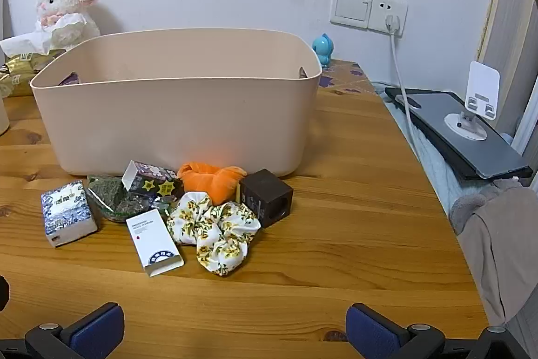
Treated as a south-up map, would the green packet seen at (112,197) lie to the south of the plush lamb?
no
After turning this image a quarter turn clockwise, is the plush lamb below or above the floral scrunchie?
above
Does the green packet seen at (112,197) come before or after the image centre in a left-to-right scan?
before
If this photo were rotated 180 degrees, would the floral scrunchie end up to the left or right of the plush lamb?
left
